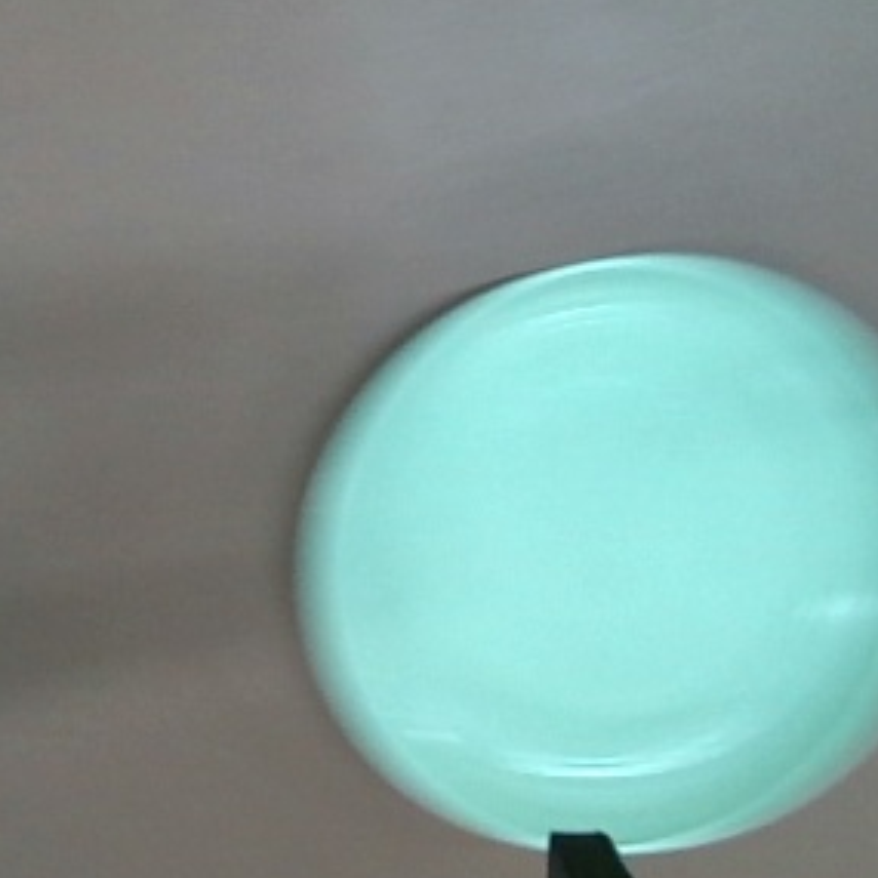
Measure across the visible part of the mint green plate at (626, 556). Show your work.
Actual span ≈ 19.6 cm
Opposite edges: (626, 260), (626, 848)
Apparent span = 848 - 260 = 588 px
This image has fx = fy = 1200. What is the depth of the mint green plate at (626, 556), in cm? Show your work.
Distance = focal length * actual span / apparent span = 1200 * 19.6 / 588 = 40.0 cm
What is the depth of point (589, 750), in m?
0.41
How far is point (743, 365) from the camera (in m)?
0.38
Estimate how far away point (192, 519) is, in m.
0.40
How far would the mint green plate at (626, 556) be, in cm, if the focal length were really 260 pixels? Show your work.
Distance = focal length * actual span / apparent span = 260 * 19.6 / 588 = 8.7 cm
